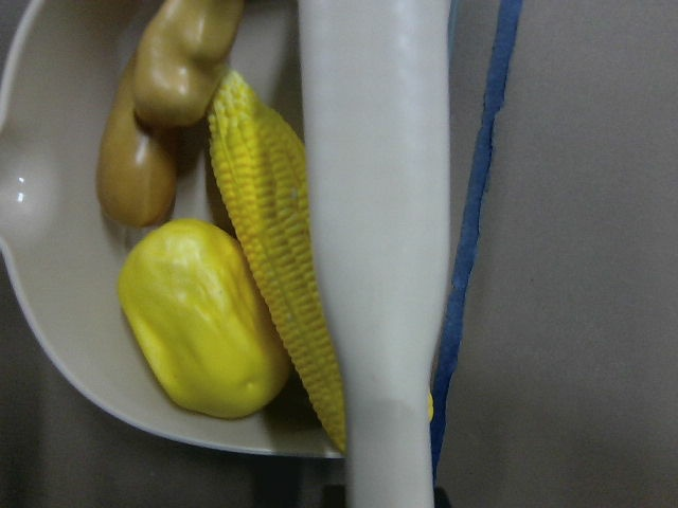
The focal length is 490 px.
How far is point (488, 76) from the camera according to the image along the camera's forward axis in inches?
9.14

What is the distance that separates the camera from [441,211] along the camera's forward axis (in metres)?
0.119

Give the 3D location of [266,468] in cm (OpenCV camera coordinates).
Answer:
(-4.1, 12.1, 27.4)

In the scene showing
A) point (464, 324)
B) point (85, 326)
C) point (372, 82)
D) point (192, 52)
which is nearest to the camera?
point (372, 82)

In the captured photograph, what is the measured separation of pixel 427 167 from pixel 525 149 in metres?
0.141

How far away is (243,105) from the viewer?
0.686 ft

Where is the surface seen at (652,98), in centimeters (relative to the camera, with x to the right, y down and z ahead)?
(14.4, -7.1, 22.6)

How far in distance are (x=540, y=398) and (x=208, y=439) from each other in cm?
16.5

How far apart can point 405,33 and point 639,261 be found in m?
0.188

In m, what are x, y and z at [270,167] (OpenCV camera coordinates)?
(-0.029, -0.036, 0.207)

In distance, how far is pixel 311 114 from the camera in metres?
0.120

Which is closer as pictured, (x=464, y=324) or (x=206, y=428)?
(x=206, y=428)

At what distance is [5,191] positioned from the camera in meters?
0.199

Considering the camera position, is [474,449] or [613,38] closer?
[613,38]

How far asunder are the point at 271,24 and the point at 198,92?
0.056 meters

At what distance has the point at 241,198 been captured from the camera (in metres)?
0.210

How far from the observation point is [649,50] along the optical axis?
22.3 cm

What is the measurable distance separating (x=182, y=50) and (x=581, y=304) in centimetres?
21.6

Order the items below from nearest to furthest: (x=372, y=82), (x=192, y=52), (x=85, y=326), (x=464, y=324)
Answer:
(x=372, y=82), (x=192, y=52), (x=85, y=326), (x=464, y=324)

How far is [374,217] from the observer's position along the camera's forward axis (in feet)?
0.371

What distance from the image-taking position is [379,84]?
11.3 cm

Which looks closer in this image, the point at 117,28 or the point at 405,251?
the point at 405,251

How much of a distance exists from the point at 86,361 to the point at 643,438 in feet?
0.891
